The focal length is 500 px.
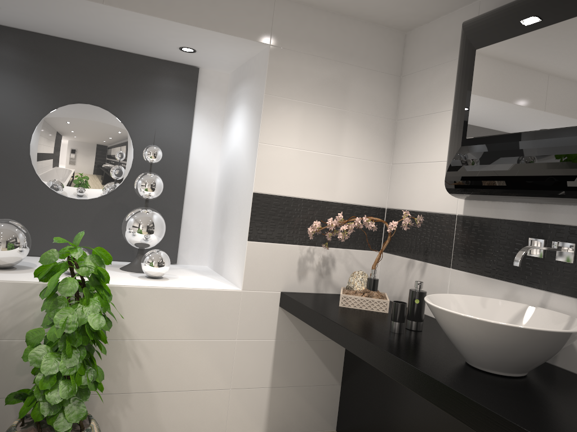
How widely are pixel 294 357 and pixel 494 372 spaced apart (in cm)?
143

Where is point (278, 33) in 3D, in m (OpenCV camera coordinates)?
(-0.06, -0.95, 2.84)

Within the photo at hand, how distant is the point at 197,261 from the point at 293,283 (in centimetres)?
93

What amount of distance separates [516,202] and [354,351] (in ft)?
3.20

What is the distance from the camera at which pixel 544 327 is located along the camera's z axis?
1925mm

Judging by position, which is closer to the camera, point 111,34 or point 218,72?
point 111,34

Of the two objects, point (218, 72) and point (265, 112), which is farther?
point (218, 72)

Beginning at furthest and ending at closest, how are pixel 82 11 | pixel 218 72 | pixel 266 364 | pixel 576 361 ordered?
pixel 218 72 > pixel 266 364 > pixel 82 11 > pixel 576 361

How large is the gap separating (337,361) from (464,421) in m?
1.62

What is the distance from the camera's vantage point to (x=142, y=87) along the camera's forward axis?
336cm

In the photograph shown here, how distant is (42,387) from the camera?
2096 millimetres

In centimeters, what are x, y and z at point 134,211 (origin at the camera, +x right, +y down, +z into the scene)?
(-94, 7, 304)

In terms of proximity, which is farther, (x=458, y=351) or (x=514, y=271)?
(x=514, y=271)

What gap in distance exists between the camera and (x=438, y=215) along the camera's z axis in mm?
2701

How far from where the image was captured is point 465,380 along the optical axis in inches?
65.2

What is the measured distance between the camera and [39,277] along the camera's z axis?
2262 mm

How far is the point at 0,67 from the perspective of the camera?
304cm

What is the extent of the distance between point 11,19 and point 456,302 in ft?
9.39

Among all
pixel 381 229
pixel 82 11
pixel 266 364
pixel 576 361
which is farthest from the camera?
pixel 381 229

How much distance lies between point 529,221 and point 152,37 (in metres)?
2.26

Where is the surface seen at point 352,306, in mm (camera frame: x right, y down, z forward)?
(341, 570, 2664)

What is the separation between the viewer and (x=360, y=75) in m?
3.06

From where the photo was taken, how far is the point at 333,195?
119 inches
